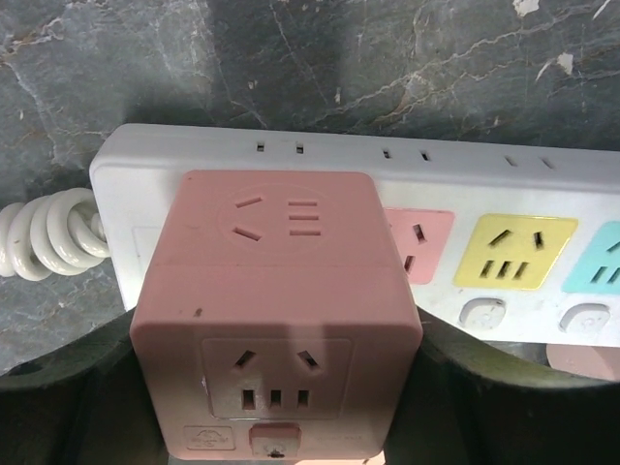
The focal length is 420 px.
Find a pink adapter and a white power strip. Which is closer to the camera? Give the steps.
Pink adapter: at (277, 325), depth ≈ 8.1 cm
White power strip: at (474, 179), depth ≈ 13.1 cm
Depths: 8.1 < 13.1
Answer: pink adapter
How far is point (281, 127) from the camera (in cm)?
15.5
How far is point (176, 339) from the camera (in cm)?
8.2
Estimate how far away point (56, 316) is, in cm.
22.7
